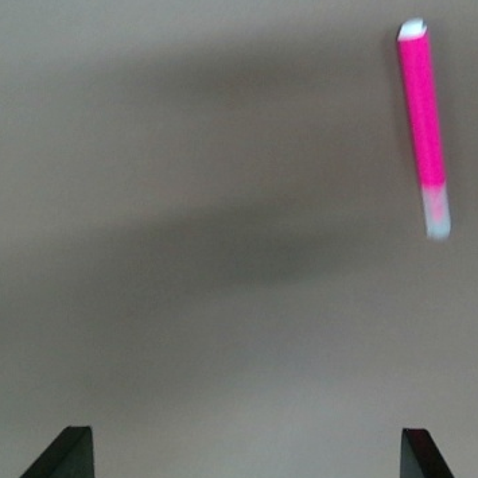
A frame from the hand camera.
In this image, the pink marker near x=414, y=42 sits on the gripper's right.
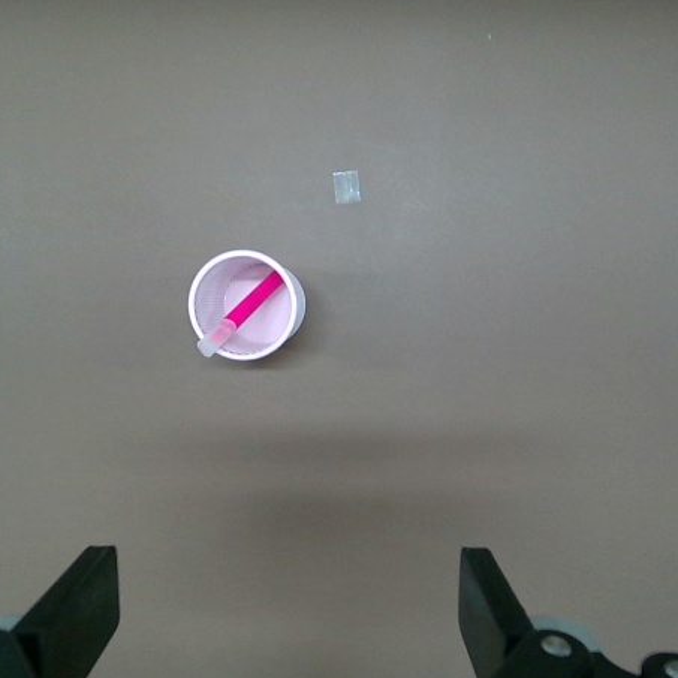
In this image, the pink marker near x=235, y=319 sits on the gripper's left.
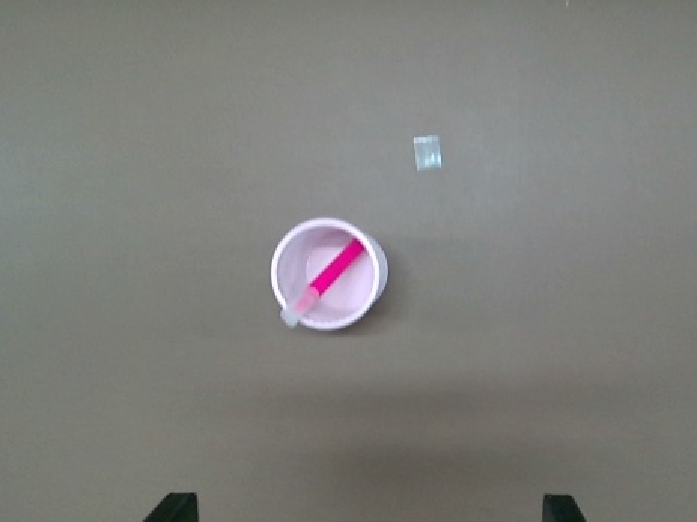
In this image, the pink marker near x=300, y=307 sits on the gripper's left.
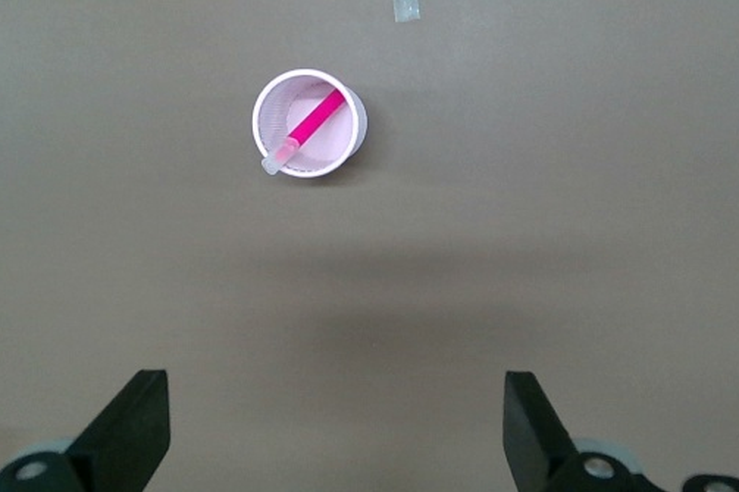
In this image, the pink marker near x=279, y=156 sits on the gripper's left.
